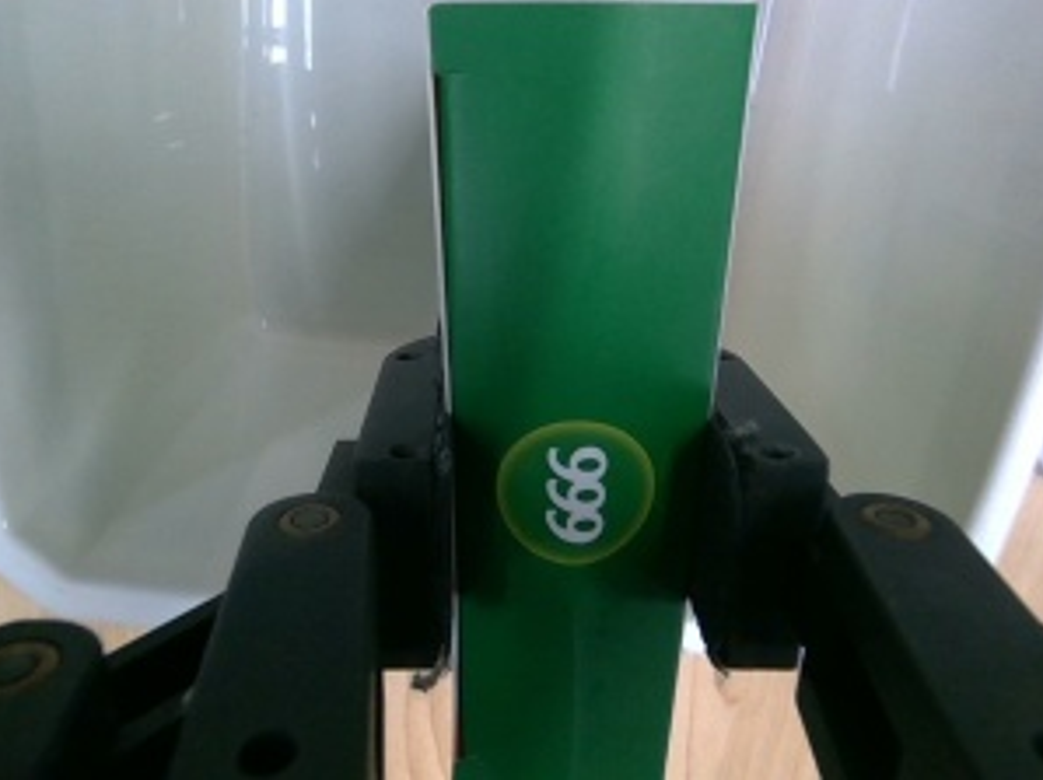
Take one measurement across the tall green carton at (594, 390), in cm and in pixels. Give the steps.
Real span ≈ 2.9 cm
Edges: (449, 390), (712, 390)
Span in the image = 712 - 449 = 263 px
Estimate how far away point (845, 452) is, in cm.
17.2
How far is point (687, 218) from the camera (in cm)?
7.9
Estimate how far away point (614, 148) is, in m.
0.08
